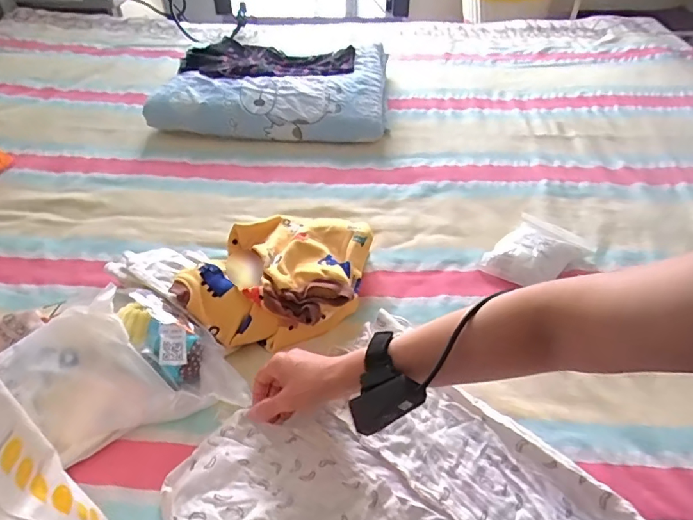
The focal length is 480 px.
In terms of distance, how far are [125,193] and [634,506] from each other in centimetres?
88.3

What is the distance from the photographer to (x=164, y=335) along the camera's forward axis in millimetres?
551

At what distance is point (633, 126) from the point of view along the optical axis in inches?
41.84

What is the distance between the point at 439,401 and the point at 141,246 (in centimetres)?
52.9

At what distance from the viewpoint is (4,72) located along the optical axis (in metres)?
1.226

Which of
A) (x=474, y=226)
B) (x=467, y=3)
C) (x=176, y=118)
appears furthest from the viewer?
(x=467, y=3)

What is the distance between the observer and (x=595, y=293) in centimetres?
33.6

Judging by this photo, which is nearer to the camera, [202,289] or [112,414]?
[112,414]

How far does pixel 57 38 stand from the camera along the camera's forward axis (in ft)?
4.595

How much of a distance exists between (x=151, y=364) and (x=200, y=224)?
1.117 ft

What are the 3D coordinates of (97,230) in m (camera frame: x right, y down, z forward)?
(-0.420, -0.050, 0.807)

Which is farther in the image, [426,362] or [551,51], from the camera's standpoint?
[551,51]

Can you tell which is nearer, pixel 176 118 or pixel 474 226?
pixel 474 226

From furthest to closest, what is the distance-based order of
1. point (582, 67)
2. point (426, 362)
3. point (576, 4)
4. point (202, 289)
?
point (576, 4)
point (582, 67)
point (202, 289)
point (426, 362)

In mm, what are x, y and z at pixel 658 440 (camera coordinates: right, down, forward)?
(342, 198, 524)

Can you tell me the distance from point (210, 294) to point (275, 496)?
0.856 feet

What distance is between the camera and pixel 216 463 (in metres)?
0.507

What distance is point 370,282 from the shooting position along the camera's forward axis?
2.351 feet

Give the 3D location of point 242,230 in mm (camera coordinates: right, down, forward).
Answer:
(-155, -44, 712)

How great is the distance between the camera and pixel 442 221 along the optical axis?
0.826m

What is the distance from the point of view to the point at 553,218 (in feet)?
2.711

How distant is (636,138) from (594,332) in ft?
2.911

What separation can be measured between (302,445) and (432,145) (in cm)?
70.8
